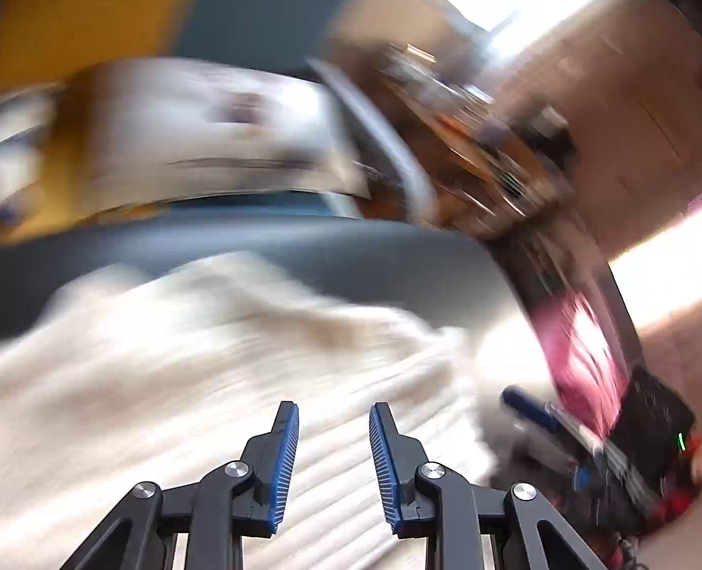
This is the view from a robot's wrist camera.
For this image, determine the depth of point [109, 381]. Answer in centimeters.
Looks like 9.9 centimeters.
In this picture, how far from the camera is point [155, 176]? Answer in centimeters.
I'd estimate 34.2 centimeters.
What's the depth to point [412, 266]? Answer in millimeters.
It's 340 millimeters away.
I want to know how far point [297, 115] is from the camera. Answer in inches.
About 19.4 inches.
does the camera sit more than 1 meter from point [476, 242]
no
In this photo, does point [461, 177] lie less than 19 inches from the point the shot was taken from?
no
